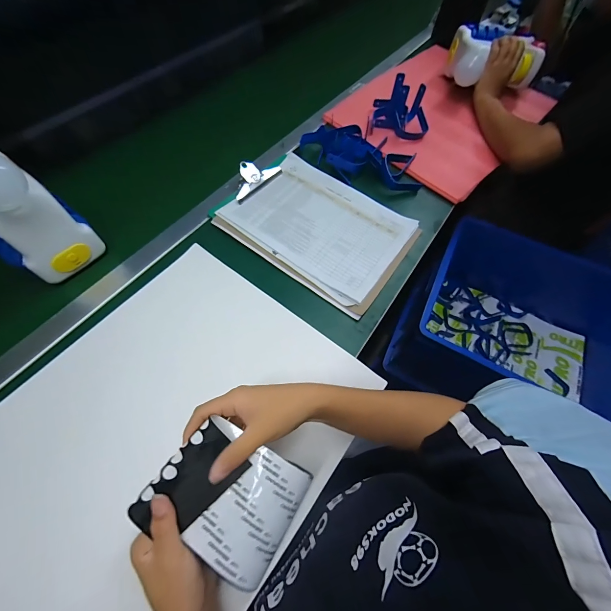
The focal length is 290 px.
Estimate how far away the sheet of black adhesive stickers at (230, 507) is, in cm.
25.8
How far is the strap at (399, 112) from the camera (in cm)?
63.8
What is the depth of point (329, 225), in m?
0.503
